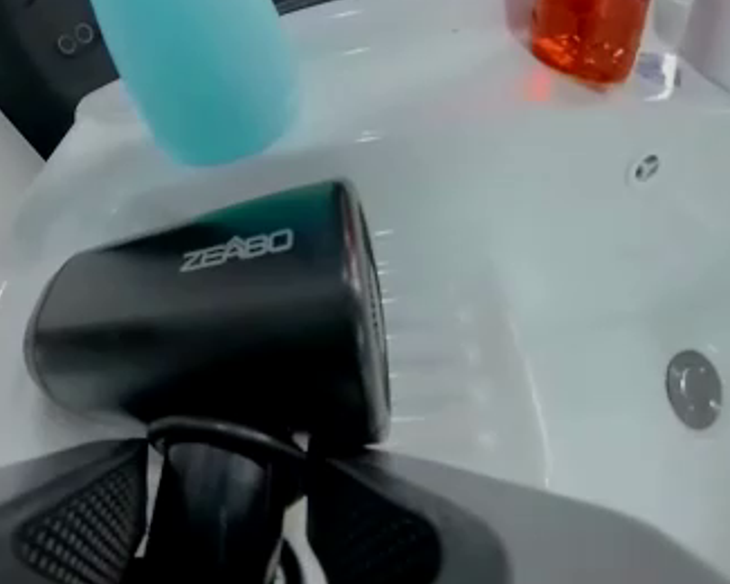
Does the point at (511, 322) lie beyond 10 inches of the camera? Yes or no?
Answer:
no
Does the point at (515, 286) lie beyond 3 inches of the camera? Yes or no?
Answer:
yes
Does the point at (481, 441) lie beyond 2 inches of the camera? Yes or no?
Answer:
yes
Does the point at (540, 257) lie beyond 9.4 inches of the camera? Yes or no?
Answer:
no
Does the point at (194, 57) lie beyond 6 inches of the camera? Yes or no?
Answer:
no
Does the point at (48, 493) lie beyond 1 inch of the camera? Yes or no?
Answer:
yes
